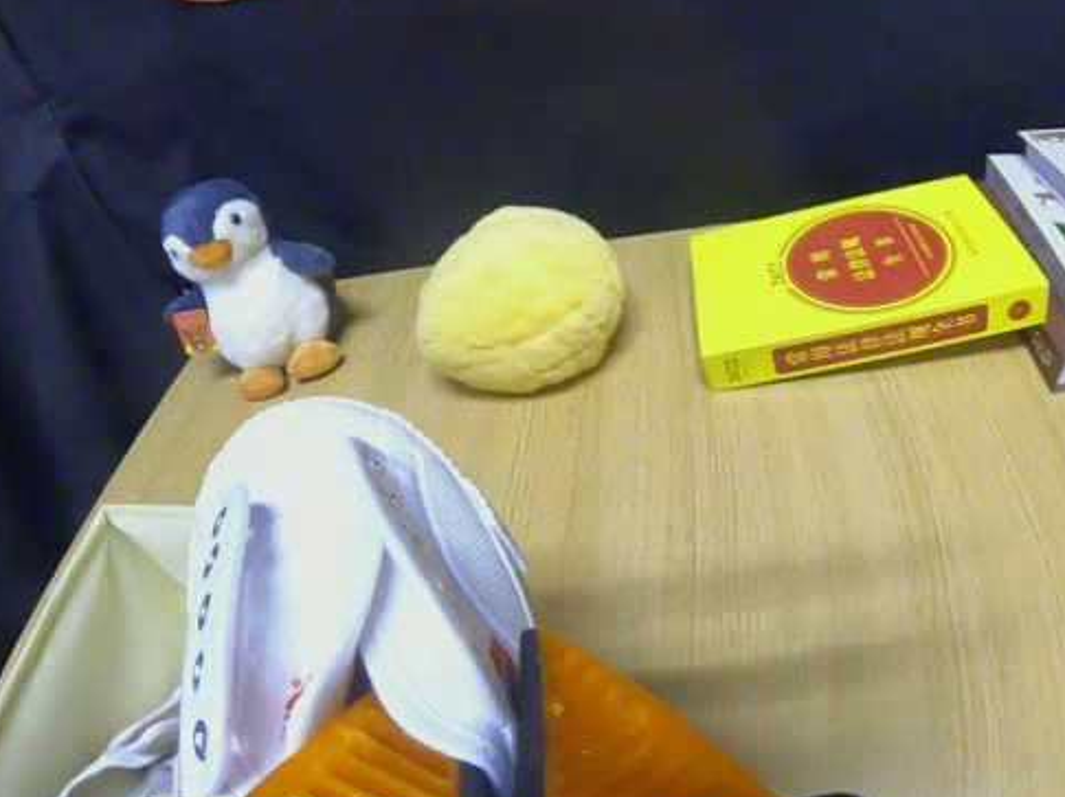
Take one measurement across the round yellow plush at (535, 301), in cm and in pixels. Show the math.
Real size ~ 15.9 cm
Endpoints: (418, 301), (624, 301)
Size in the image = 624 - 418 = 206 px
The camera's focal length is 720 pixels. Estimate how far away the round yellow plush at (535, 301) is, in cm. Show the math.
Depth = focal length * real size / size in the image = 720 * 15.9 / 206 = 55.6 cm
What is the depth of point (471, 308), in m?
0.536
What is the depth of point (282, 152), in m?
0.867
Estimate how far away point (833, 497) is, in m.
0.419
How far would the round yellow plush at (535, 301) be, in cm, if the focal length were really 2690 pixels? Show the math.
Depth = focal length * real size / size in the image = 2690 * 15.9 / 206 = 207.6 cm
